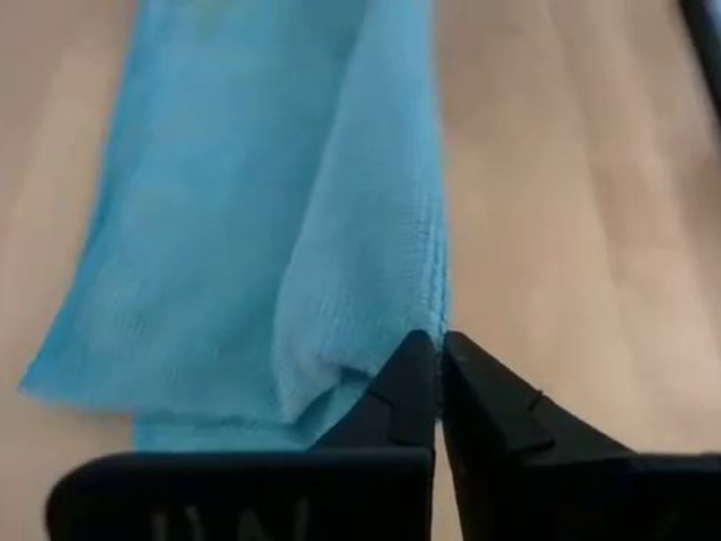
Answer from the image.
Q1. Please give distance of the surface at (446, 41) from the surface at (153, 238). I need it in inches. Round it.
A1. 7 in

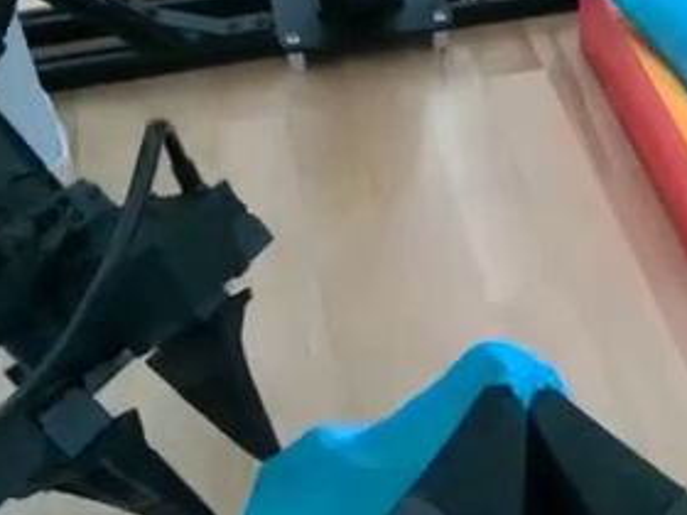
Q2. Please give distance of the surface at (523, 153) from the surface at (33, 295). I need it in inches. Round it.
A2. 13 in

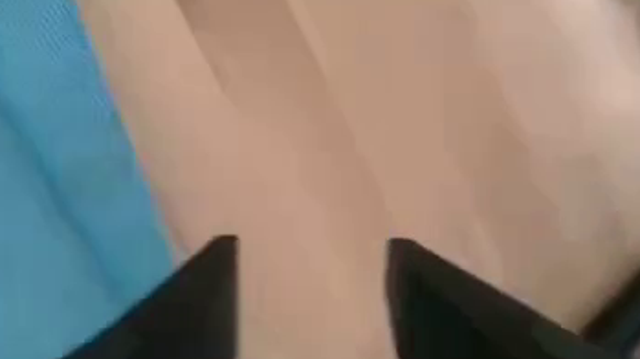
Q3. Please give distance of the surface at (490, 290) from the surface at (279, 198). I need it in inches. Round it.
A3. 7 in

